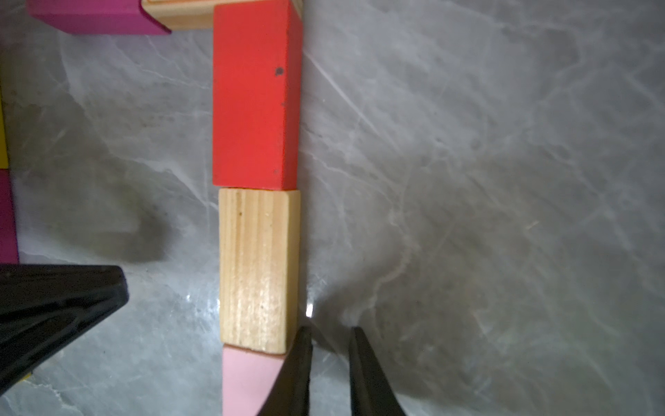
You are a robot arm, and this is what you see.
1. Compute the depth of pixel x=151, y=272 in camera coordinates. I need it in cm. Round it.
It's roughly 12 cm from the lens.
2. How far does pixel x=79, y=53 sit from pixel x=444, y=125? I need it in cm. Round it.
Around 17 cm, point to point.
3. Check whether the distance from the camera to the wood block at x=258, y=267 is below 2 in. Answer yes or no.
no
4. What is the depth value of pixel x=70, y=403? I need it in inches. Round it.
It's roughly 6 in from the lens.
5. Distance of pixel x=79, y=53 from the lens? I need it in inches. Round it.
The depth is 5 in.
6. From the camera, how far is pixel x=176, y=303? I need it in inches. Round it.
Depth: 5 in.
